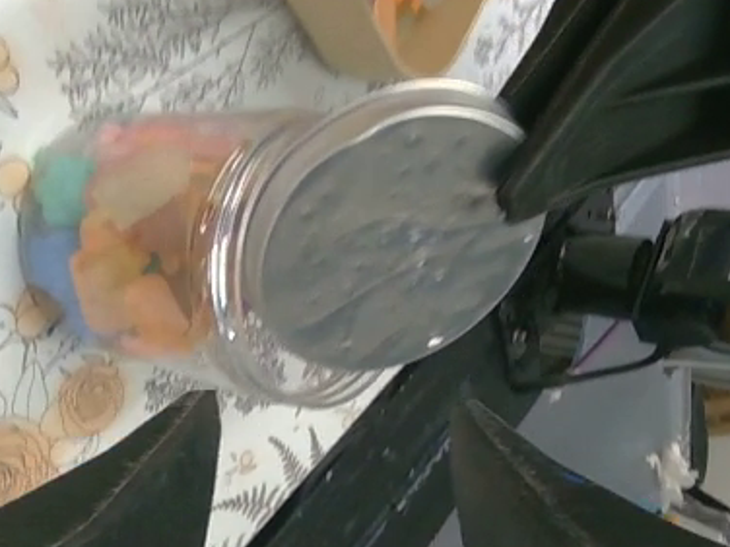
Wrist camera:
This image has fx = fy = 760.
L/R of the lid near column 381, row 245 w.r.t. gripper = right
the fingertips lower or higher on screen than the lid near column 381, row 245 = lower
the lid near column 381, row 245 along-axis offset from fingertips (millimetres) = 56
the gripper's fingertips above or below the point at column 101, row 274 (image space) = below
